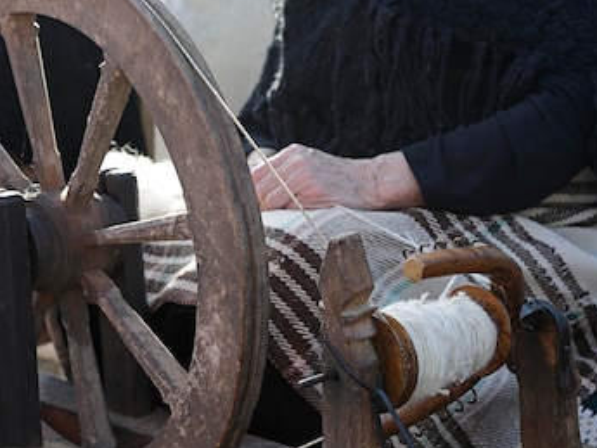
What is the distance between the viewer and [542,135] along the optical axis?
2.04 m

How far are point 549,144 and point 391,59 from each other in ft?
0.89

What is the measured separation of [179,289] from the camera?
1.85m

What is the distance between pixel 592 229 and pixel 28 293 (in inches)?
33.7

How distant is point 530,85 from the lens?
81.4 inches

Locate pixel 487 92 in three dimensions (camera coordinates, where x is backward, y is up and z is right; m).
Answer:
(-2.12, 0.19, 0.27)

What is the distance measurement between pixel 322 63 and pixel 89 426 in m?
0.72

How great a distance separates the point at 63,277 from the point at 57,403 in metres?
0.29

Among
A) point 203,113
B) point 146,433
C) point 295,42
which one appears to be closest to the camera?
point 203,113

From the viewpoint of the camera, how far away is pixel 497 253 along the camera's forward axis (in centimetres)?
164

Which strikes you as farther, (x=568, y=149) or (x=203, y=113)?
(x=568, y=149)

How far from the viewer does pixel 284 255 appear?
6.08 ft

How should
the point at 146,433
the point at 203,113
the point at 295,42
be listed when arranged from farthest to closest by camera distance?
the point at 295,42 > the point at 146,433 > the point at 203,113

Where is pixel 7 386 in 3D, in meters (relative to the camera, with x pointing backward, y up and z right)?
(-1.81, -0.20, -0.36)

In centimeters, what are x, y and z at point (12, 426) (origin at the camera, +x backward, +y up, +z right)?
(-184, -25, -36)

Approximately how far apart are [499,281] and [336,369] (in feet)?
0.97

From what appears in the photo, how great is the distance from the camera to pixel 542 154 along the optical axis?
205 centimetres

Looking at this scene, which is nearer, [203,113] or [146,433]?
[203,113]

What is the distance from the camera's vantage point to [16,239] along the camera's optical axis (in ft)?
5.66

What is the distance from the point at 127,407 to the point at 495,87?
68 centimetres

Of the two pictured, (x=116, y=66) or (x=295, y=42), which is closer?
(x=116, y=66)

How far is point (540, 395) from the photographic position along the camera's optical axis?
5.69 ft

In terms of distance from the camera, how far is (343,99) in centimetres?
224
